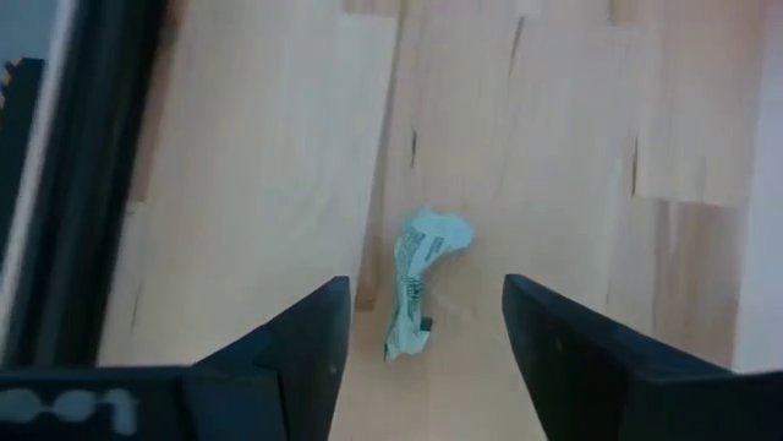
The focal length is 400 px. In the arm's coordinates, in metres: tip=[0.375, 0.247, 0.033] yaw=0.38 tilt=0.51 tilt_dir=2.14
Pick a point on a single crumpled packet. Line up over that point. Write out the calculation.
Single crumpled packet: pixel (417, 283)
Where the gripper would land: (432, 292)
Offset right in the image ≈ -0.005 m
Offset up in the image ≈ 0.003 m
Image right, in the arm's axes = (cos(yaw), sin(yaw)) = (cos(0.38), sin(0.38)) = (0.929, 0.371)
Image up, in the arm's axes = (-sin(yaw), cos(yaw)) = (-0.371, 0.929)
Move = offset right · image right + offset up · image up = -0.005 · (0.929, 0.371) + 0.003 · (-0.371, 0.929) = (-0.006, 0.001) m
New position = tip + move = (0.375, 0.247) + (-0.006, 0.001) = (0.369, 0.248) m
Distance to move = √((-0.006)² + 0.001²) = 0.006 m
Lined up before the move (within 0.02 m)? 0.006 < 0.02, so yes
